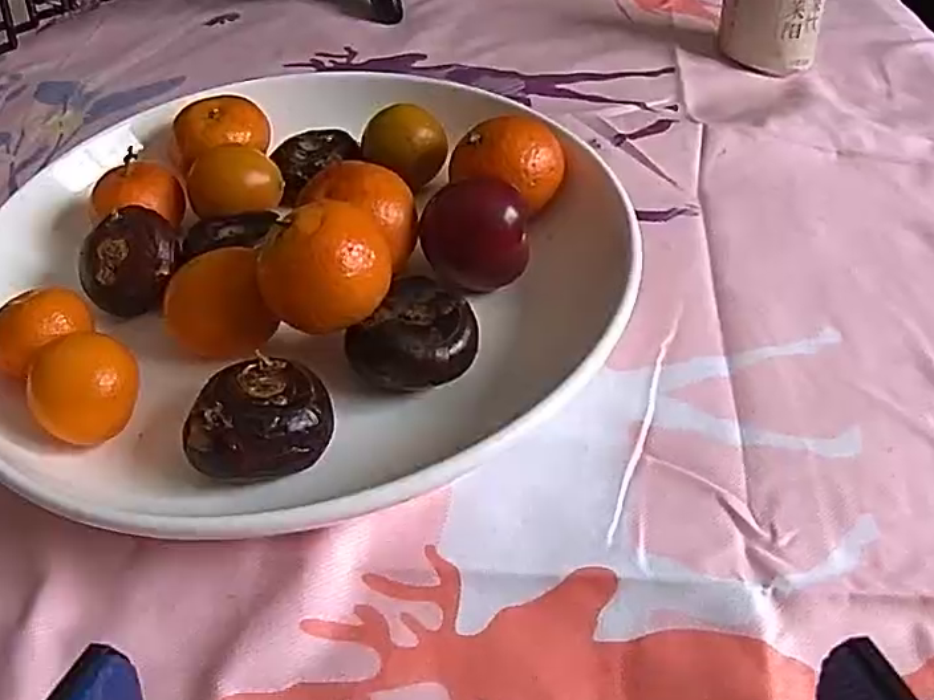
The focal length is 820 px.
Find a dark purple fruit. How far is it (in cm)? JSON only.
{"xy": [264, 416], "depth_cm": 22.1}
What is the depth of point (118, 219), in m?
0.27
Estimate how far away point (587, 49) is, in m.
0.46
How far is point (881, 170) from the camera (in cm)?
35.9
